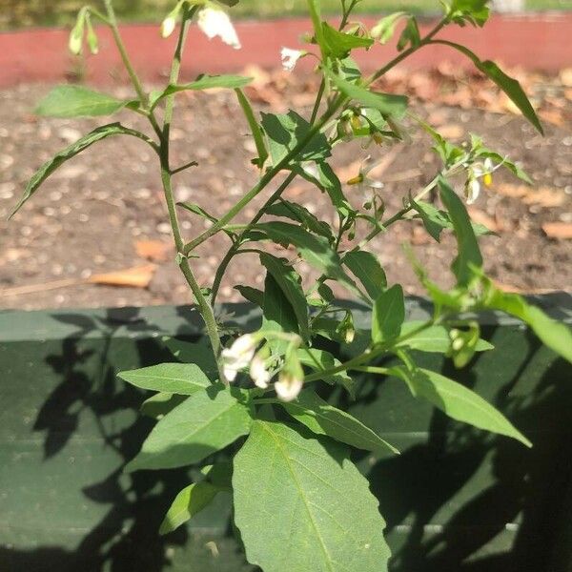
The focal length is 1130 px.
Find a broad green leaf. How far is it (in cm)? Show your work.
Position in the image: (71, 153)
Endpoints: (10, 214), (120, 124)
Apparent size = sqrt((120 - 10)**2 + (214 - 124)**2) = 142 px
True size ~ 5.2 cm
Depth = focal length * true size / apparent size = 1130 * 5.2 / 142 = 41.4 cm
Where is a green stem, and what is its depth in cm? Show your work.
Position in the image: (265, 179)
Endpoints: (187, 254), (343, 101)
Apparent size = sqrt((343 - 187)**2 + (254 - 101)**2) = 219 px
True size ~ 8.2 cm
Depth = focal length * true size / apparent size = 1130 * 8.2 / 219 = 42.3 cm
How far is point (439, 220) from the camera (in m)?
0.463
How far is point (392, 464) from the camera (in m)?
0.633
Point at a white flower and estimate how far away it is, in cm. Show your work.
Position in the image: (238, 356)
Endpoints: (224, 376), (252, 336)
Apparent size = sqrt((252 - 224)**2 + (376 - 336)**2) = 49 px
True size ~ 1.7 cm
Depth = focal length * true size / apparent size = 1130 * 1.7 / 49 = 39.2 cm
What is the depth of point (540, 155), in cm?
106.2
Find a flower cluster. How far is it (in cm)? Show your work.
Position in the image: (260, 364)
Endpoints: (222, 350), (303, 378)
Apparent size = sqrt((303 - 222)**2 + (378 - 350)**2) = 86 px
True size ~ 3.0 cm
Depth = focal length * true size / apparent size = 1130 * 3.0 / 86 = 39.4 cm
